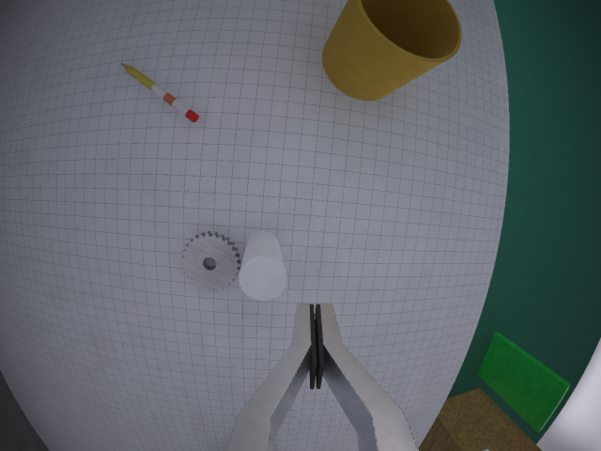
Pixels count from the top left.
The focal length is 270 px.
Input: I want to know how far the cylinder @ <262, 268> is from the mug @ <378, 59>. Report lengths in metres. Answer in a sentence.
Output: As the crow flies, the cylinder @ <262, 268> to the mug @ <378, 59> is 0.168 m.
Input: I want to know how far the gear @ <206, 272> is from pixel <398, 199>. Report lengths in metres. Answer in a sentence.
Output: As the crow flies, the gear @ <206, 272> to pixel <398, 199> is 0.211 m.
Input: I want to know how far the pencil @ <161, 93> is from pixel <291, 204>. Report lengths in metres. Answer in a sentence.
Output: As the crow flies, the pencil @ <161, 93> to pixel <291, 204> is 0.171 m.
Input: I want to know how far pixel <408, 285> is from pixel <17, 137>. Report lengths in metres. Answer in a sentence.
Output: As the crow flies, pixel <408, 285> to pixel <17, 137> is 0.538 m.
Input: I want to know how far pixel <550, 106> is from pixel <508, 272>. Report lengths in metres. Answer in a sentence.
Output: As the crow flies, pixel <550, 106> to pixel <508, 272> is 1.026 m.
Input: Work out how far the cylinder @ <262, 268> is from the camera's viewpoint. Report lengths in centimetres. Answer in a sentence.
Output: From the lens, the cylinder @ <262, 268> is about 17.3 cm away.
